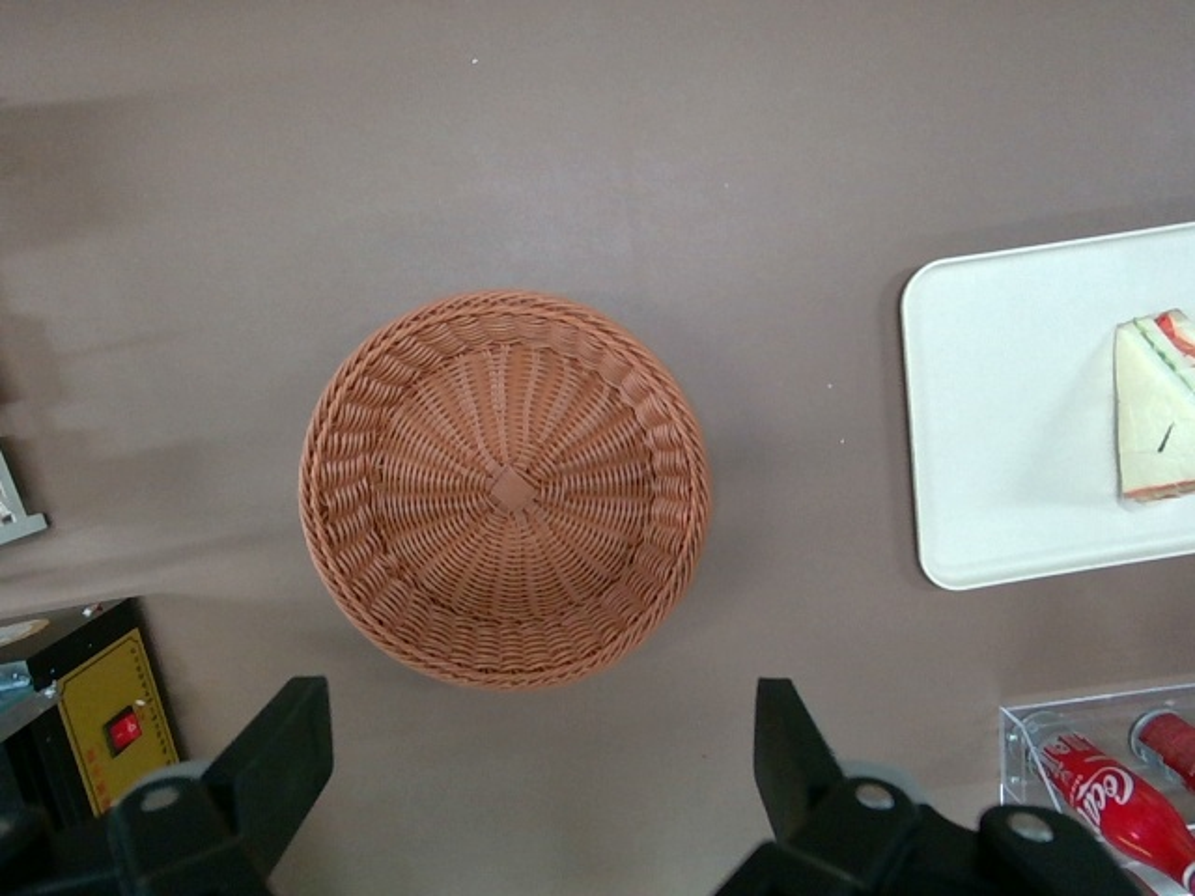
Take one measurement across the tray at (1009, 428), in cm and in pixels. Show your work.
Actual size ≈ 26.5 cm
Edges: (1045, 245), (1069, 571)
Size in the image = √((1069 - 1045)² + (571 - 245)²) = 327 px
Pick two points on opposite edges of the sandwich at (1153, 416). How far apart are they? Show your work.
Actual size ≈ 14.2 cm
Edges: (1153, 316), (1153, 499)
Size in the image = 499 - 316 = 183 px
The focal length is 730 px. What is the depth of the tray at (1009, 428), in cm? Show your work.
Distance = focal length · actual size / size in the image = 730 · 26.5 / 327 = 59.2 cm
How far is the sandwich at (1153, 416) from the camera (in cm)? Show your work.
Distance = focal length · actual size / size in the image = 730 · 14.2 / 183 = 56.6 cm
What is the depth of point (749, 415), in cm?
56.9
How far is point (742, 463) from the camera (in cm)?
57.6
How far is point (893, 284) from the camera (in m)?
0.55
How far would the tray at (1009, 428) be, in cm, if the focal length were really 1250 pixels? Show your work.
Distance = focal length · actual size / size in the image = 1250 · 26.5 / 327 = 101.3 cm
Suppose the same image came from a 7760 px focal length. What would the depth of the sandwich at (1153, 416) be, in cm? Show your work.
Distance = focal length · actual size / size in the image = 7760 · 14.2 / 183 = 602.1 cm
